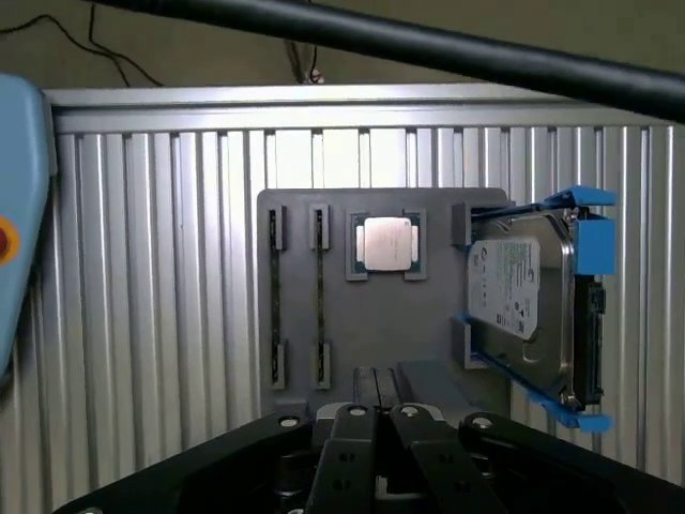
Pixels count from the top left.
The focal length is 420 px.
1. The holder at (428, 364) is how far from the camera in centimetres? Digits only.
34.1
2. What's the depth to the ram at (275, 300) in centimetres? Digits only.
34.6
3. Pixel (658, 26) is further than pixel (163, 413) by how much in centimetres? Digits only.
77.6
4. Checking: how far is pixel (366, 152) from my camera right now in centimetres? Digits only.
35.6
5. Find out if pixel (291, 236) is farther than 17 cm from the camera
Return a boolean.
true
